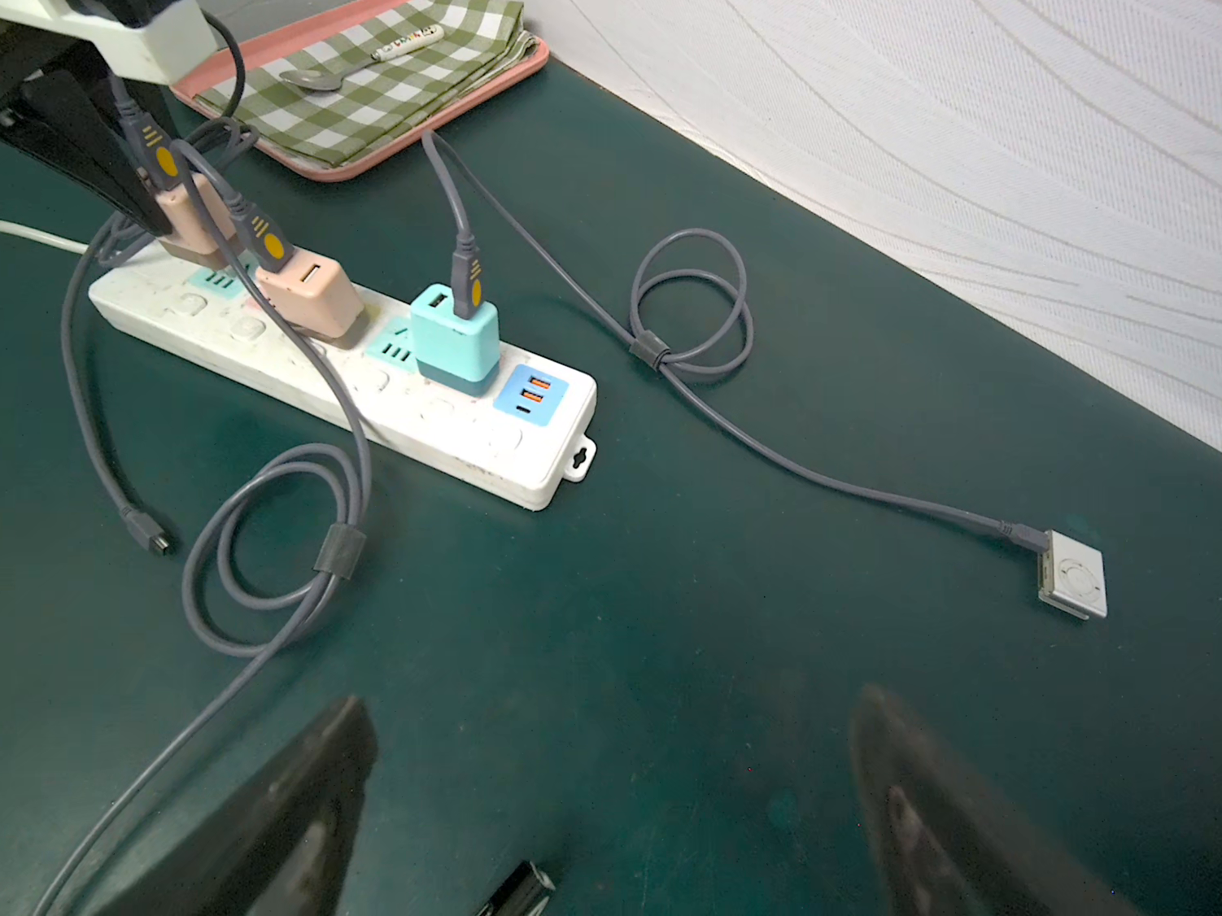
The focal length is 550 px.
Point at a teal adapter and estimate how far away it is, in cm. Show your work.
Position in the image: (455, 344)
Endpoints: (410, 321), (499, 355)
Size in the image = sqrt((499 - 410)^2 + (355 - 321)^2) = 95 px
Real size ≈ 4.9 cm
Depth = focal length * real size / size in the image = 550 * 4.9 / 95 = 28.4 cm
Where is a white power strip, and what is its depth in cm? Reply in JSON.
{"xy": [504, 439], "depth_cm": 30.5}
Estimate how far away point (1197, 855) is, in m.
0.253
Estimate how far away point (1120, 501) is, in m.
0.366
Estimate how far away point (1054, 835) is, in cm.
25.1
